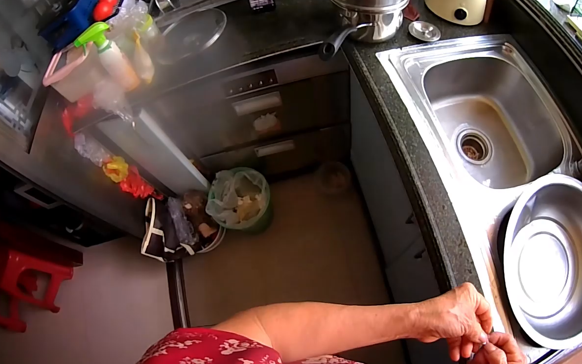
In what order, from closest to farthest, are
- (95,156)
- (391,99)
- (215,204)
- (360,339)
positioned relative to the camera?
(360,339) → (391,99) → (95,156) → (215,204)

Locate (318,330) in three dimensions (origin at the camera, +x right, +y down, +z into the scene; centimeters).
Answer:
(2.8, 15.9, 29.4)

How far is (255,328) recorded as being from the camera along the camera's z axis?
298mm

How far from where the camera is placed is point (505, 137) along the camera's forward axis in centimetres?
68.8

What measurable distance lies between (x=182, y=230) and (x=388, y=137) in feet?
3.22

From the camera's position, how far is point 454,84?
747mm

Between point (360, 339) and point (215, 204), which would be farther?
point (215, 204)

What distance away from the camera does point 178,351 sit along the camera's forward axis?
193 mm

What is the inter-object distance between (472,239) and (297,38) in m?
0.62

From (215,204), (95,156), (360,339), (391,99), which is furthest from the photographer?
(215,204)

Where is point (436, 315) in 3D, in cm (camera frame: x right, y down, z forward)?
(15.4, 14.3, 27.2)

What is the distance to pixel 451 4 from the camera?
63.0 centimetres

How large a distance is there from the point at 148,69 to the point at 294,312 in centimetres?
73.9

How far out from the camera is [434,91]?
76.6 cm

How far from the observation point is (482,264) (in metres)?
0.43

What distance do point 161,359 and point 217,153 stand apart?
3.182 ft

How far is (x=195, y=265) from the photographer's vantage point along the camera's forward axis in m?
1.34

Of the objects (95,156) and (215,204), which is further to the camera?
(215,204)

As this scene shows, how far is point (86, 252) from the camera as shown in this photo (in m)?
1.44

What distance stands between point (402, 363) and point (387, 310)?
3.326 feet

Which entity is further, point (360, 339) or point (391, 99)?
point (391, 99)

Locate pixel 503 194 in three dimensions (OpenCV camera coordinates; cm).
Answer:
(41.7, 2.7, 48.5)

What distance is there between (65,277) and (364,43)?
1919 millimetres
